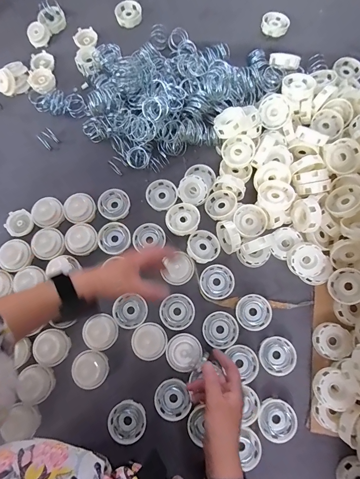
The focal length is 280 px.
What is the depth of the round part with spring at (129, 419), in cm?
46.8
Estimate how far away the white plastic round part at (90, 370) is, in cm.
47.6
